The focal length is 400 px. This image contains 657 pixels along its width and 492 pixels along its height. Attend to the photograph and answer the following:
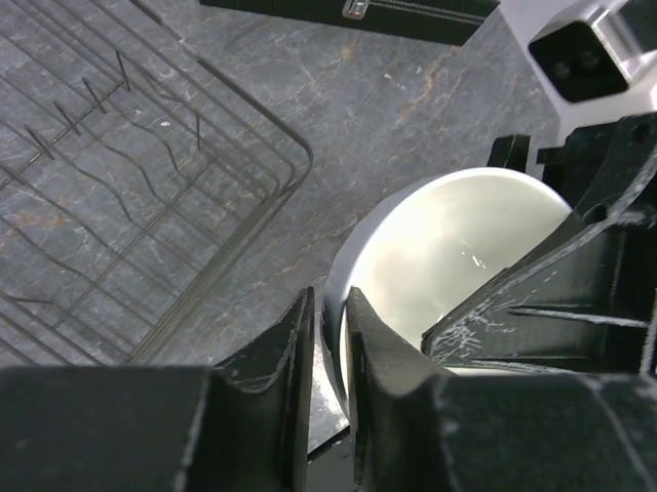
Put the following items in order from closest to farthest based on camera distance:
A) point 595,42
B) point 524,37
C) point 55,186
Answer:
point 595,42 → point 55,186 → point 524,37

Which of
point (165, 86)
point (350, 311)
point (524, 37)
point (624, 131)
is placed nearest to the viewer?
point (350, 311)

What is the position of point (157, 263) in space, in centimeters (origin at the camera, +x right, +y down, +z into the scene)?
(-16.4, 1.5, 37.2)

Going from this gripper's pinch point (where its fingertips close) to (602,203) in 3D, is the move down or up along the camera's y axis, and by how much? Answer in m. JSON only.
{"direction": "up", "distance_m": 0.035}

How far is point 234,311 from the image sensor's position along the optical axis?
1.262 feet

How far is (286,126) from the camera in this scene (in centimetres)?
31.8

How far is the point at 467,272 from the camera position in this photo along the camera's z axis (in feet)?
0.657

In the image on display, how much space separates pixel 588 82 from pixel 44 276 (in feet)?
1.367

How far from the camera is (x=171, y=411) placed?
0.106ft

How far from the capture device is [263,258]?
40.3 cm

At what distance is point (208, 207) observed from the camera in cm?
39.6

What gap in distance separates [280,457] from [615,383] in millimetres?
49

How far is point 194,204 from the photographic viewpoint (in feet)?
1.289

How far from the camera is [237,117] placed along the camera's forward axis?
41.9cm

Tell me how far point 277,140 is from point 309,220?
9.4 cm

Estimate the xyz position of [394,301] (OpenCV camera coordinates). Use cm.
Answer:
(2.9, 2.7, 19.7)

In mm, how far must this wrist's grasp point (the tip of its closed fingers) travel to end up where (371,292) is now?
44

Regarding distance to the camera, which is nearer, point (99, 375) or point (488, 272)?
point (99, 375)

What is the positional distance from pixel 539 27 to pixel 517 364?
1.970ft

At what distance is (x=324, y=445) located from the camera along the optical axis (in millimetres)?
385

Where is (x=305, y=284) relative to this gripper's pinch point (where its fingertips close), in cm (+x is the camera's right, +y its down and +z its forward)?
(-2.8, 1.9, 26.2)

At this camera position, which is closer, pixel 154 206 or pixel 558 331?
pixel 558 331

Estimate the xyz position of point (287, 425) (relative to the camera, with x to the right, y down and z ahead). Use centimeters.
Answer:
(-0.8, 2.9, 6.5)

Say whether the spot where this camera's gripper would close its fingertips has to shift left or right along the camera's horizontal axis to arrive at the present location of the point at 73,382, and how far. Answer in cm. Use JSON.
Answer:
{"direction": "left", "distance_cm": 2.1}

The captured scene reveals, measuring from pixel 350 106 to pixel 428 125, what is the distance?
10.3 cm

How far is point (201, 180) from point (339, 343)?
301 mm
